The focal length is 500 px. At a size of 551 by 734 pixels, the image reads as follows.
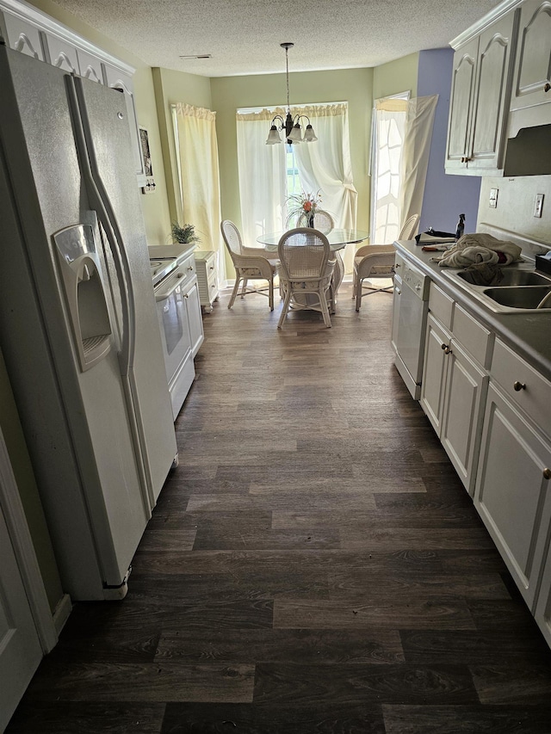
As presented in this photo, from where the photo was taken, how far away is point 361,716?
1416 millimetres

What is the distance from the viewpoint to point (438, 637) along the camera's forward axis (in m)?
1.64

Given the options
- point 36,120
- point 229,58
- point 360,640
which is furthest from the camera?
point 229,58

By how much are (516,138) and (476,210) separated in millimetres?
2910

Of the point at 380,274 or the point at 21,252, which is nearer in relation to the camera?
the point at 21,252

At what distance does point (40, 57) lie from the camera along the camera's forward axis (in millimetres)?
2574

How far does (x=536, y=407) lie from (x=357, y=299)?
12.5ft

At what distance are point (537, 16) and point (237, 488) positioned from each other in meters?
2.49

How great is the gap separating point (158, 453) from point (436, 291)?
1628mm

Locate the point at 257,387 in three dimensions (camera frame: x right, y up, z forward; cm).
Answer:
(-13, -15, 357)

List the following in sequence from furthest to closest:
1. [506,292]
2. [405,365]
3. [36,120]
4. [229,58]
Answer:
[229,58], [405,365], [506,292], [36,120]

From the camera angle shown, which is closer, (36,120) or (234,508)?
(36,120)

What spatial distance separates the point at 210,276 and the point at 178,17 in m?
2.54

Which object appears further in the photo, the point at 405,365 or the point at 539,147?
the point at 405,365

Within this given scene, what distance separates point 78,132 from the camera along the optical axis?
5.14ft

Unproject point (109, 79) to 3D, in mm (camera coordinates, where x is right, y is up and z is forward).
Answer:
(-1153, 2000, 3445)

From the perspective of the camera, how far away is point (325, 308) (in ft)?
15.7

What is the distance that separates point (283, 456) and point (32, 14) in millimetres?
2560

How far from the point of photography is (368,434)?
9.45 ft

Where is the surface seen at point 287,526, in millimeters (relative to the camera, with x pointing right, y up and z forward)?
(51, -701, 2180)

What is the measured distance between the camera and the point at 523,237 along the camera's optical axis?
2.84 m

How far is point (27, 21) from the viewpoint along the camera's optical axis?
2.44m

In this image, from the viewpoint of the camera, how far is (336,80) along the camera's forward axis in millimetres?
5883
